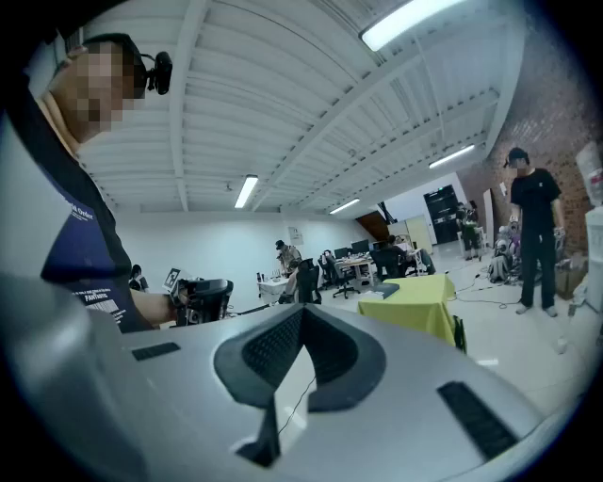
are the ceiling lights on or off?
they're on
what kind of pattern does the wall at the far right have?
reddish-brown brick
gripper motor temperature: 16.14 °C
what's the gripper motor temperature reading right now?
16.14 °C
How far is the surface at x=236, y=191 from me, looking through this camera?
10.4 ft.
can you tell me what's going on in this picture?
a fisheye view of a bright workshop or office with a few people around, some desks and chairs, and a dark gripper-like part on a silvery surface up close.
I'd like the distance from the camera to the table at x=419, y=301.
2.3 ft.
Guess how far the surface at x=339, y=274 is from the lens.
11.1 ft.
